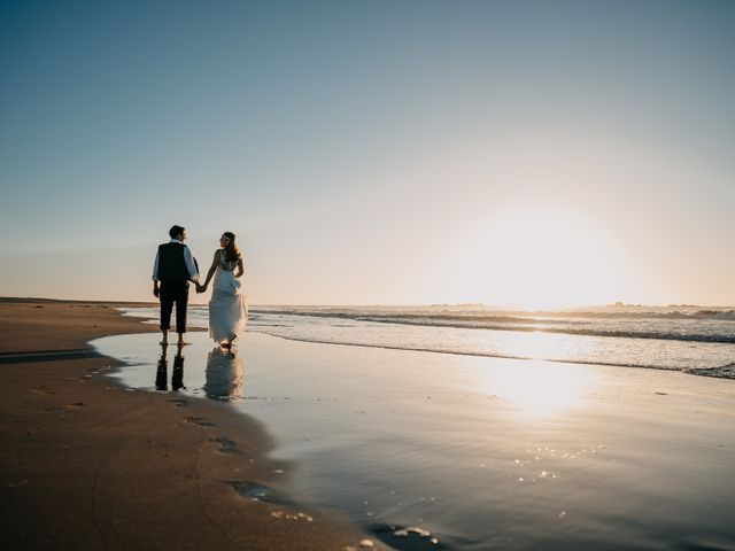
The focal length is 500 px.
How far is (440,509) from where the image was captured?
247 centimetres

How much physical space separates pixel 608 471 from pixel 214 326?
29.4ft

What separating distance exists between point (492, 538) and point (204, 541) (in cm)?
120

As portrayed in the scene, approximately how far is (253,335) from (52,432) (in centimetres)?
1201

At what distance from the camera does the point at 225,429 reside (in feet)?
12.8

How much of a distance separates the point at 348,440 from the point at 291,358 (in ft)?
18.0

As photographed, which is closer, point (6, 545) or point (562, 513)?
point (6, 545)

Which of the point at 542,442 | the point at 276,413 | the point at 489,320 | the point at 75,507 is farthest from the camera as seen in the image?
the point at 489,320

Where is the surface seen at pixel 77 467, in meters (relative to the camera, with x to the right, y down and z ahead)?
(-1.58, 1.05, 2.74)

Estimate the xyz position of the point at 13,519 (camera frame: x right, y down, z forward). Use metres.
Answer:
(-1.45, 1.00, 2.06)

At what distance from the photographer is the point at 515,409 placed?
506 cm

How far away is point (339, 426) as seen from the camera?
163 inches

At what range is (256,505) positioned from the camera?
7.96 feet

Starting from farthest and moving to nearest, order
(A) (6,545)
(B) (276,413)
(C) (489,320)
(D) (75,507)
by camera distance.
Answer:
1. (C) (489,320)
2. (B) (276,413)
3. (D) (75,507)
4. (A) (6,545)

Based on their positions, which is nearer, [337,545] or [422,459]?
[337,545]

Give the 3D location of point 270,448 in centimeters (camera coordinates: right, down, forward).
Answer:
(-67, 119, 347)

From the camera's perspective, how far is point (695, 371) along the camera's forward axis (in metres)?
8.63

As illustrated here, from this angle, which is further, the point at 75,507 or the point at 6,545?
the point at 75,507

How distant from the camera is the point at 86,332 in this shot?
13.8 metres

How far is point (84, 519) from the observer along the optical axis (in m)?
2.11

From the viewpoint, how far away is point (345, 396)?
5512 mm

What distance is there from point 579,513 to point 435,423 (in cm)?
196

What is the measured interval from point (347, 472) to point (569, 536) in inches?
50.0
